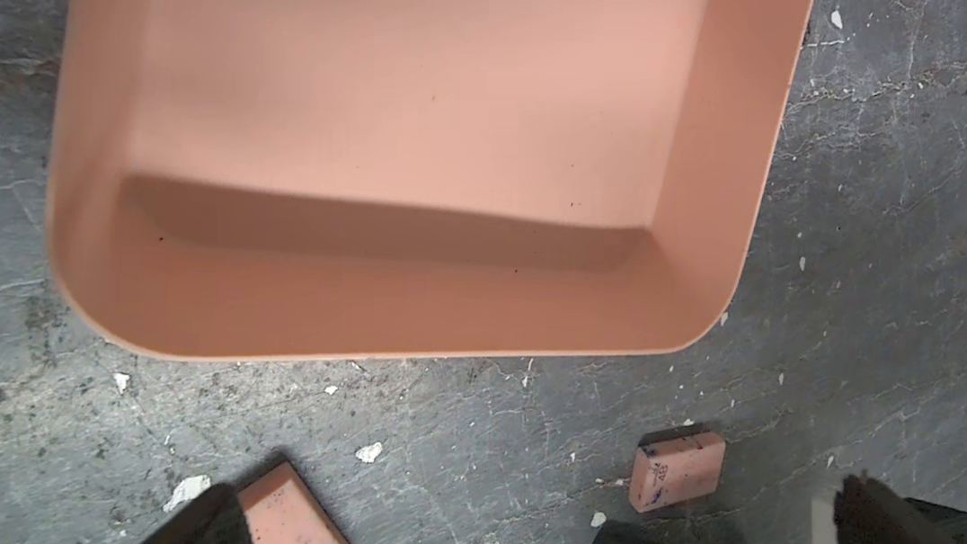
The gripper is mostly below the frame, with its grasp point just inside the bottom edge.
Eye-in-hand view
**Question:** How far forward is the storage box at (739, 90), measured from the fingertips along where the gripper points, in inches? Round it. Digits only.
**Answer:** 5

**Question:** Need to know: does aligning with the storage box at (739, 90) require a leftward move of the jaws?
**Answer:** no

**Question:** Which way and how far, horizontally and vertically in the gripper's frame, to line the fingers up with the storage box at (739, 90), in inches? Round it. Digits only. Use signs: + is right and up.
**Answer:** 3, 1

